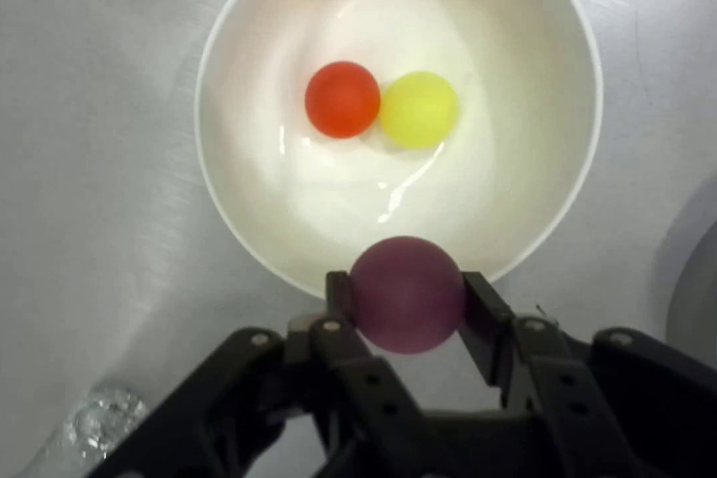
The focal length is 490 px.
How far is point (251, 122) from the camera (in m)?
0.262
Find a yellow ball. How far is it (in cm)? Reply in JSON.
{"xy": [419, 110], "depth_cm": 23.7}
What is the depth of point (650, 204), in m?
0.282
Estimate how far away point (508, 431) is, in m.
0.092
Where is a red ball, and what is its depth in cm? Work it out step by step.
Pixel: (343, 99)
Opposite edges: (342, 61), (342, 138)
Size in the image = 138 − 61 = 77 px
Real size ≈ 3.7 cm
Depth = focal length × real size / size in the image = 490 × 3.7 / 77 = 23.5 cm
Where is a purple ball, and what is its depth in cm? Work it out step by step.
Pixel: (406, 296)
Opposite edges: (403, 236), (414, 354)
Size in the image = √((414 − 403)² + (354 − 236)²) = 119 px
Real size ≈ 3.7 cm
Depth = focal length × real size / size in the image = 490 × 3.7 / 119 = 15.2 cm
